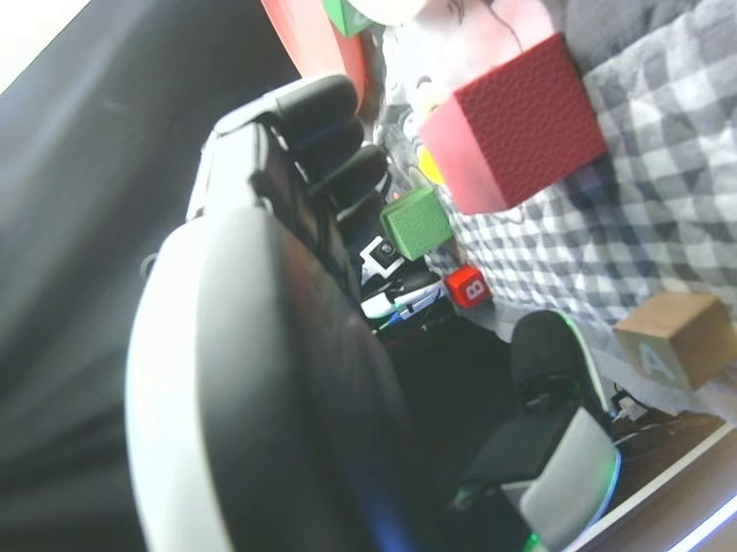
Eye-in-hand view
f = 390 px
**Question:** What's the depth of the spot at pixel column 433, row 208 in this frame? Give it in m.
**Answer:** 0.374 m

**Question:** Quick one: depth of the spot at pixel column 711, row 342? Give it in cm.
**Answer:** 14.4 cm

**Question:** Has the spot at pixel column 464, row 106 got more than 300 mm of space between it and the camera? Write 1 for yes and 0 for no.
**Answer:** 0

